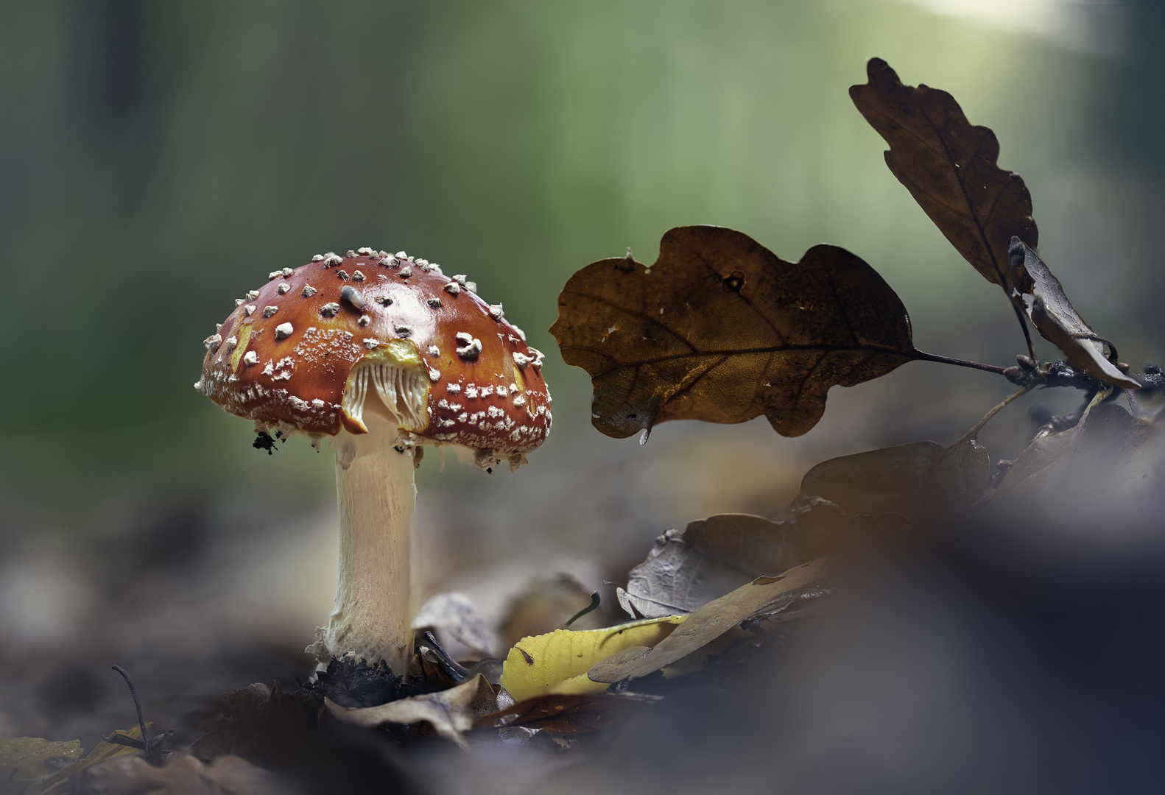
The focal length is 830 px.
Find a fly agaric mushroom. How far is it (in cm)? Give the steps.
Pixel: (376, 405)
Opposite edges: (362, 248), (400, 670)
Size in pixels = √((400 − 362)² + (670 − 248)²) = 424 px
True size ≈ 11.6 cm
Depth = focal length × true size ÷ size in pixels = 830 × 11.6 ÷ 424 = 22.7 cm
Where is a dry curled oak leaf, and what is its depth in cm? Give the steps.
Pixel: (728, 330)
Opposite edges: (557, 338), (906, 324)
Size in pixels = √((906 − 557)² + (338 − 324)²) = 349 px
True size ≈ 8.0 cm
Depth = focal length × true size ÷ size in pixels = 830 × 8.0 ÷ 349 = 19.0 cm
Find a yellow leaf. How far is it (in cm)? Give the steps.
Pixel: (574, 656)
Opposite edges: (500, 681), (684, 618)
Size in pixels = √((684 − 500)² + (681 − 618)²) = 194 px
True size ≈ 4.4 cm
Depth = focal length × true size ÷ size in pixels = 830 × 4.4 ÷ 194 = 18.8 cm
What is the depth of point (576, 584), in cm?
29.3
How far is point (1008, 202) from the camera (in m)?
0.181
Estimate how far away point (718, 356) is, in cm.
19.3
